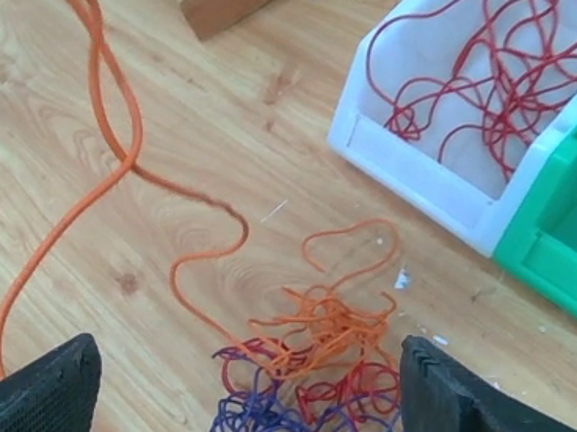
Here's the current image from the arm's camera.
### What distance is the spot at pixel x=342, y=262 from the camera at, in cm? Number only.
40.8

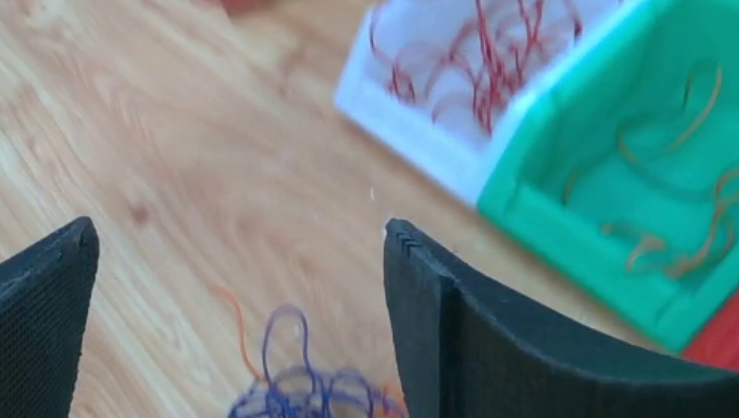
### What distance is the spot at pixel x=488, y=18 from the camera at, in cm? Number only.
46.6

